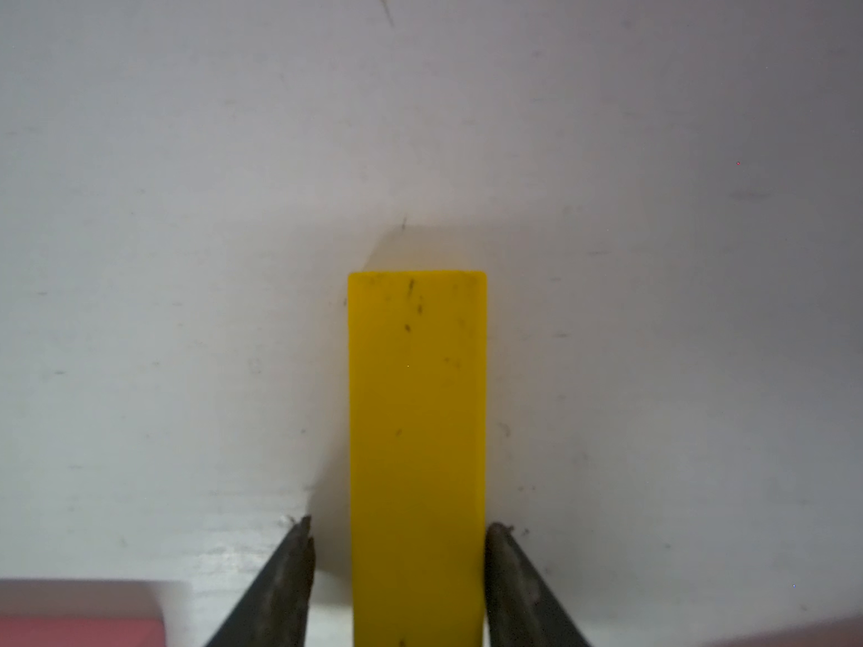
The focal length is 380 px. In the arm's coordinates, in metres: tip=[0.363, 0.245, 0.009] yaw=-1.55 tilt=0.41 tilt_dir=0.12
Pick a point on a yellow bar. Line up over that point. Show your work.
Yellow bar: at (418, 451)
Spot straight below the gripper: (406, 549)
Offset right in the image ≈ 0.003 m
Offset up in the image ≈ 0.028 m
Image right, in the arm's axes = (cos(yaw), sin(yaw)) = (cos(-1.55), sin(-1.55)) = (0.021, -1.000)
Image up, in the arm's axes = (-sin(yaw), cos(yaw)) = (1.000, 0.021)
Move = offset right × image right + offset up × image up = 0.003 × (0.021, -1.000) + 0.028 × (1.000, 0.021) = (0.028, -0.002) m
Goal = tip + move = (0.363, 0.245) + (0.028, -0.002) = (0.391, 0.243) m
Distance to move = √(0.028² + (-0.002)²) = 0.028 m
Lined up before moving (within 0.02 m)? 0.028 ≥ 0.02, so no
